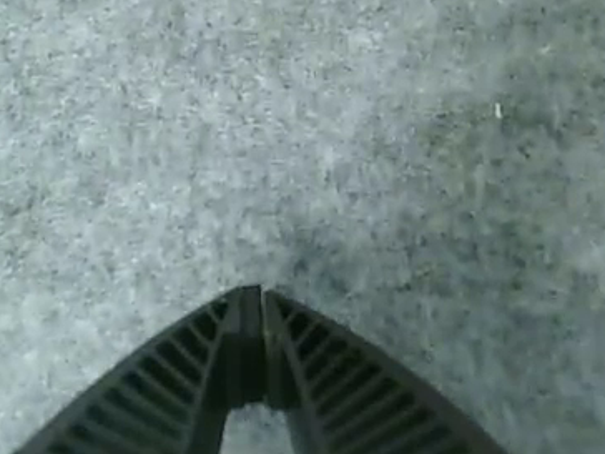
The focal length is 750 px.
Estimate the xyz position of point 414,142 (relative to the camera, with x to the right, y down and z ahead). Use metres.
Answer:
(0.025, -0.019, 0.163)

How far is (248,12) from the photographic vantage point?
0.562 feet

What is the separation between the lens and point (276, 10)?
0.561 ft

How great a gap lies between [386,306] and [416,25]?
0.064m

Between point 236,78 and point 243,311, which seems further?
point 236,78

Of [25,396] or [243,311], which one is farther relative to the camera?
[25,396]

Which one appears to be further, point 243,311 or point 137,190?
point 137,190

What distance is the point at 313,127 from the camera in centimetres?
16.5

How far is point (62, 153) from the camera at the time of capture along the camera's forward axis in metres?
0.167

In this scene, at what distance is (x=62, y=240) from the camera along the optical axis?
0.536 feet

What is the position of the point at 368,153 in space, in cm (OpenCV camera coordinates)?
(1.4, -1.6, 16.3)

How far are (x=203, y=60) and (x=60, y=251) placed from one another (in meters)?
0.053

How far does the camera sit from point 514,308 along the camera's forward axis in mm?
155

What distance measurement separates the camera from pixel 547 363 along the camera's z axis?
153mm

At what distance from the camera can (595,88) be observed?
0.163m

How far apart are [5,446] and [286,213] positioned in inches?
2.89

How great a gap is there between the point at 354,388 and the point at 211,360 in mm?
21

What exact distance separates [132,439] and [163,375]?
15 millimetres

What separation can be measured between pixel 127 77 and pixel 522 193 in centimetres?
9.2

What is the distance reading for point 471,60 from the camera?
0.166 m

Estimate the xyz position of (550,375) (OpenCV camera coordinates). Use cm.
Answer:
(5.0, 2.9, 15.2)
